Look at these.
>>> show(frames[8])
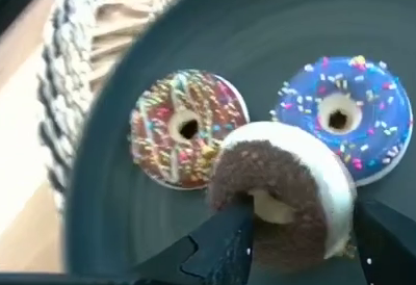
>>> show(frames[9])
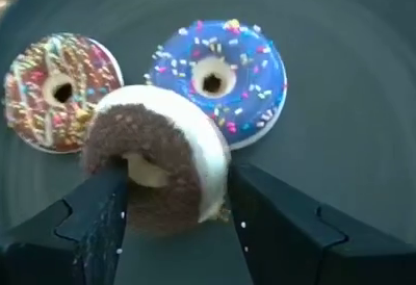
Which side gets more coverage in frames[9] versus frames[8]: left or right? Right
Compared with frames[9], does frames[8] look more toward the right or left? Left
